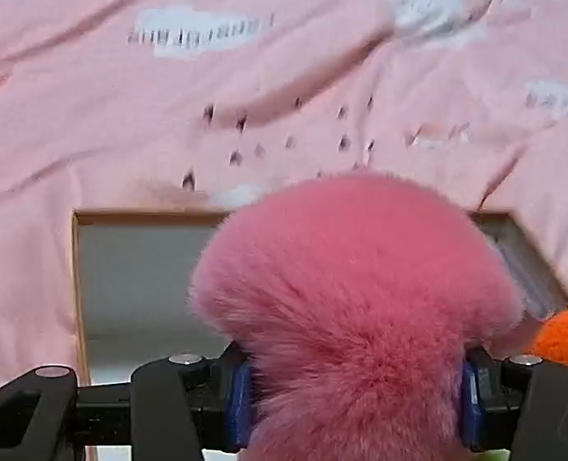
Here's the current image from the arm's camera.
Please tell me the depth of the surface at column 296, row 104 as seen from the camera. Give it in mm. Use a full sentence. From the viewpoint of this photo, the surface at column 296, row 104 is 616 mm away.
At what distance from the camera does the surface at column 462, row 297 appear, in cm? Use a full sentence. The z-distance from the camera to the surface at column 462, row 297 is 12.1 cm.
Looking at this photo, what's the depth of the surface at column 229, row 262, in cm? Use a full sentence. In this image, the depth of the surface at column 229, row 262 is roughly 13.2 cm.
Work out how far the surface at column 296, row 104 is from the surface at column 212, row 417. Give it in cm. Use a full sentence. In the real scene, the surface at column 296, row 104 and the surface at column 212, row 417 are separated by 54.1 cm, point to point.
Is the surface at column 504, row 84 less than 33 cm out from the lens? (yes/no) No.
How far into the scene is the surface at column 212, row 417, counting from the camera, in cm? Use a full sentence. From where the picture was taken, the surface at column 212, row 417 is about 10.0 cm away.
